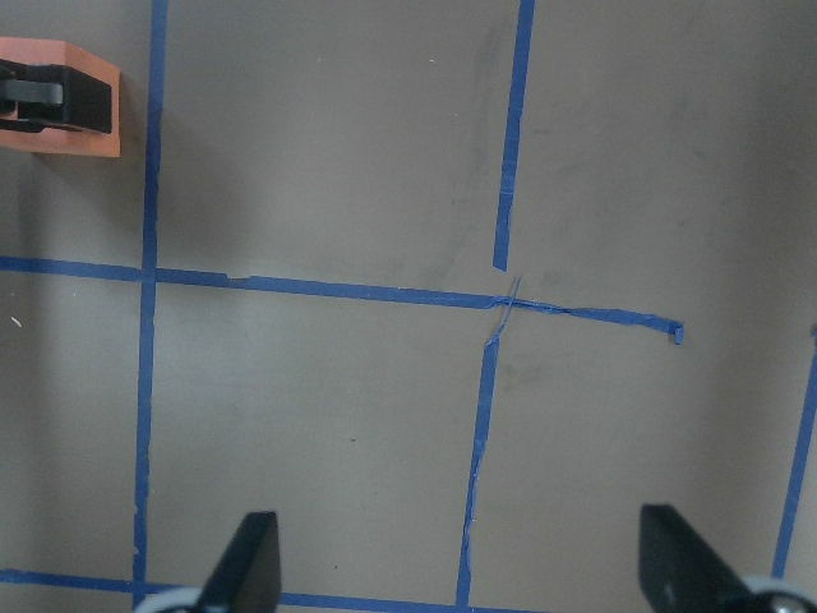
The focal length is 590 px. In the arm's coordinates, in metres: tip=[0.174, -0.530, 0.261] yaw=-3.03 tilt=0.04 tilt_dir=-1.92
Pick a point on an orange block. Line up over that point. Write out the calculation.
Orange block: pixel (15, 50)
Spot straight below the gripper: (425, 363)
Error right in the image ~ -0.232 m
Error up in the image ~ 0.198 m
Image right, in the arm's axes = (cos(yaw), sin(yaw)) = (cos(-3.03), sin(-3.03)) = (-0.994, -0.111)
Image up, in the arm's axes = (-sin(yaw), cos(yaw)) = (0.111, -0.994)
Move = error right * image right + error up * image up = -0.232 * (-0.994, -0.111) + 0.198 * (0.111, -0.994) = (0.253, -0.171) m
Goal = tip + move = (0.174, -0.530) + (0.253, -0.171) = (0.427, -0.701) m
Length of the move = sqrt(0.253**2 + (-0.171)**2) = 0.305 m
Lined up to begin with (within 0.02 m)? 0.305 >= 0.02, so no
